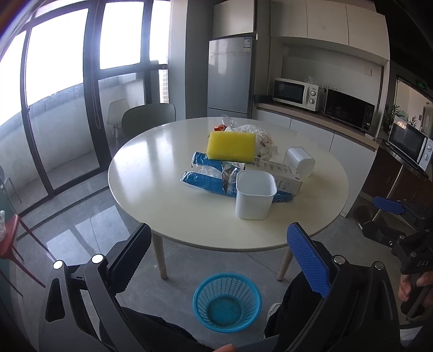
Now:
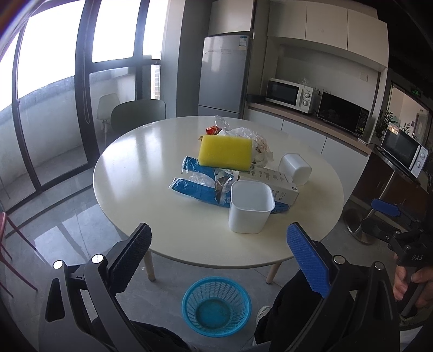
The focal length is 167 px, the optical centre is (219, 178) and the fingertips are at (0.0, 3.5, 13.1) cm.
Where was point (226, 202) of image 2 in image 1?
[234, 192]
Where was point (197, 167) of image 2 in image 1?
[206, 161]
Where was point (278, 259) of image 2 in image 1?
[283, 243]
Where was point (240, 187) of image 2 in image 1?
[245, 175]
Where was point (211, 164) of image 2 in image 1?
[218, 157]
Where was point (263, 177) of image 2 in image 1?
[267, 168]
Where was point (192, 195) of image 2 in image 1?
[202, 186]
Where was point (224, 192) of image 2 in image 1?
[230, 182]
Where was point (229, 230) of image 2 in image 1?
[236, 217]
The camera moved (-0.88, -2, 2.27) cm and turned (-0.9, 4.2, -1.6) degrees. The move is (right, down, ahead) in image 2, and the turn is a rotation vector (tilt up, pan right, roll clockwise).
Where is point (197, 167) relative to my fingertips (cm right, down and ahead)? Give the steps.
In image 1: (206, 161)
Lens distortion: small
Corrected for the turn = (206, 161) rotated by (0.9, -4.2, 1.6) degrees = (194, 158)
Disparity in y = 158 − 167 = -9 px, too small to triangulate
Depth ≈ 30.4 cm
Right of the camera = (x − centre x) × depth / focal length = (197 − 219) × 30.4 / 167 = -4.0 cm
Down from the camera = (y − centre y) × depth / focal length = (167 − 178) × 30.4 / 167 = -2.0 cm
Offset = (right, down, depth) − fingertips = (-4.0, -2.0, 30.4) − (0.0, 3.5, 13.1) = (-4.0, -5.5, 17.3) cm
Between the fingers? no
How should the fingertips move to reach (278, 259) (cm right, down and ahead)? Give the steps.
In image 1: (283, 243)
Lens distortion: too large to triangulate
Depth ≈ 20.9 cm
Right of the camera ≈ 8.6 cm
Down from the camera ≈ 11.6 cm
Offset = (right, down, depth) − fingertips = (8.6, 11.6, 20.9) − (0.0, 3.5, 13.1) = (8.6, 8.1, 7.8) cm
Between the fingers? no
